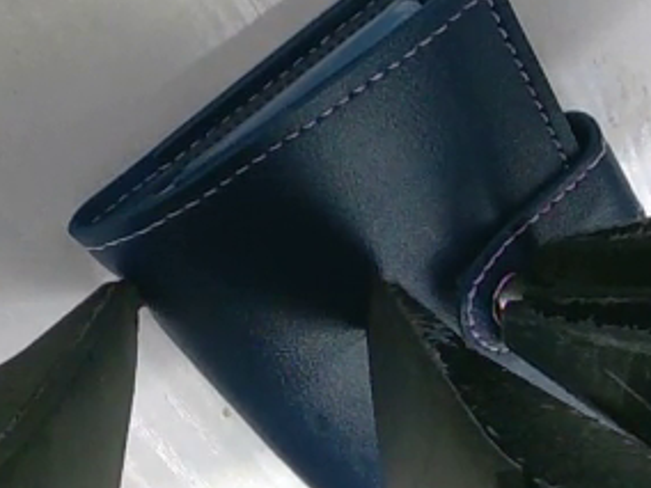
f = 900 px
Input: For this image, determine the depth of pixel (189, 200). Answer in a sentence.
Output: From the lens, pixel (189, 200) is about 14 centimeters away.
Input: Distance of pixel (601, 482) from the lens? Answer in a sentence.
Output: Pixel (601, 482) has a depth from the camera of 7 centimeters.
Input: what depth is pixel (413, 90) at
Answer in a sentence.
Output: The picture puts pixel (413, 90) at a depth of 14 centimeters.
Input: Is it more than 23 centimeters from the camera to pixel (397, 108)? (yes/no)
Output: no
Input: what depth is pixel (14, 60) at
Answer in a sentence.
Output: The camera depth at pixel (14, 60) is 13 centimeters.
Input: Say which is nearer to the lens: pixel (269, 285) or pixel (436, 395). Answer in a sentence.
Output: In the comparison between pixel (269, 285) and pixel (436, 395), the closer to the camera is pixel (436, 395).
